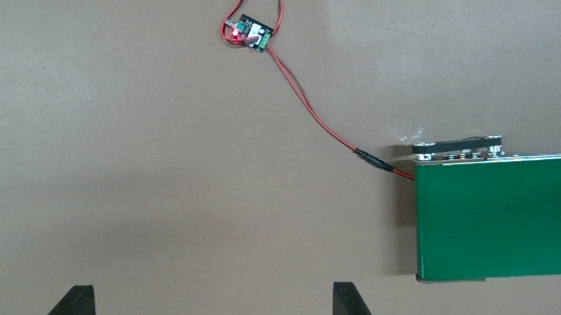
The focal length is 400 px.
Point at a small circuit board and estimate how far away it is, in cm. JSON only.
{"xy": [253, 31], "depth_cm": 55.0}
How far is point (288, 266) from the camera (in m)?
0.590
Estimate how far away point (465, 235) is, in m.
0.501
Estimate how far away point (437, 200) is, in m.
0.501
